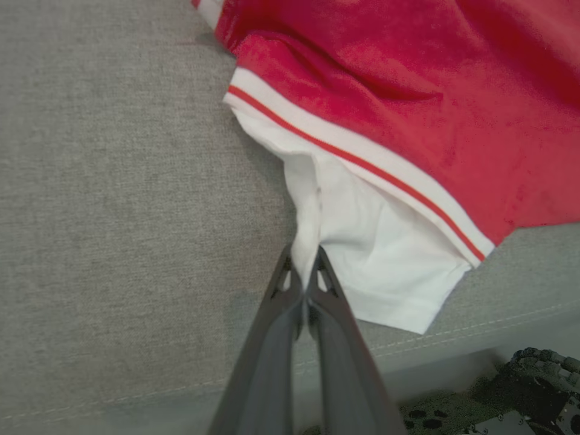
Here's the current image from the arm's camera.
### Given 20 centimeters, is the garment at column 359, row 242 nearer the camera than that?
yes

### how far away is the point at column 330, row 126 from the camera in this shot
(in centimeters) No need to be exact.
Looks like 13 centimeters.

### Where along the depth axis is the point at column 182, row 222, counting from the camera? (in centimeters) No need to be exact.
14 centimeters.

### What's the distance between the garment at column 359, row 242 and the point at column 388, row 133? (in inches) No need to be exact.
Straight line: 2 inches.

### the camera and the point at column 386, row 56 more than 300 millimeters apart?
no

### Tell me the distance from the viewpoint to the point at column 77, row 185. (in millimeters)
About 133 millimeters from the camera.

